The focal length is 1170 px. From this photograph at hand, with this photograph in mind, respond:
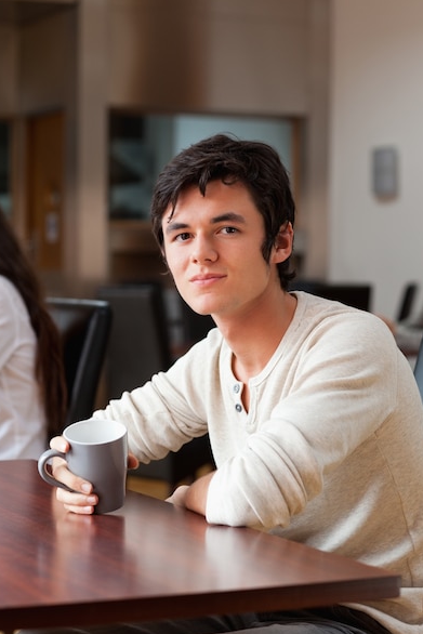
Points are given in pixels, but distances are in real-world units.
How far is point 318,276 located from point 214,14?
186 centimetres

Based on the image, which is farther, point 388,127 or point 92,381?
point 388,127

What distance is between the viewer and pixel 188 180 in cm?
155

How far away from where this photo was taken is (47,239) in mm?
7845

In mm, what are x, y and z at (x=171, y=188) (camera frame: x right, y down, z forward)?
(-54, -173, 1568)

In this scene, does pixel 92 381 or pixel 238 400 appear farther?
pixel 92 381

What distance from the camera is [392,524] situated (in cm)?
149

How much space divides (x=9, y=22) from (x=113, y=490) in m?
6.82

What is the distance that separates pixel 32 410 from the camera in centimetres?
265

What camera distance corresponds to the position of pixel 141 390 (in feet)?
6.03

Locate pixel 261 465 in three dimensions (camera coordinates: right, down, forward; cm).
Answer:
(6, 17, 135)

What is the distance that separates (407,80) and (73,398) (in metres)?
4.72

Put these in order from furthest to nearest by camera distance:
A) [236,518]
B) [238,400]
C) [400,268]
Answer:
1. [400,268]
2. [238,400]
3. [236,518]

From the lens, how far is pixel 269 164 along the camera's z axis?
1.59 m

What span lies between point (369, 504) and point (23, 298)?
1.39 meters

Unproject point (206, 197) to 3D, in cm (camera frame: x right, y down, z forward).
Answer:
(-1, -16, 155)

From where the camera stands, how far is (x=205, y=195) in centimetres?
155

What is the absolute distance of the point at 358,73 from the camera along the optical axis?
7.38 meters

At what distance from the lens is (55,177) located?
25.4 feet

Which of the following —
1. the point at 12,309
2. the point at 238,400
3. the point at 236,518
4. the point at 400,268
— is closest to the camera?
the point at 236,518

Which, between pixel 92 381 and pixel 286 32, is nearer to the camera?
pixel 92 381

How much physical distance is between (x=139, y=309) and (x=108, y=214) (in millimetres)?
3406

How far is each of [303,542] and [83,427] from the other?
0.33 m
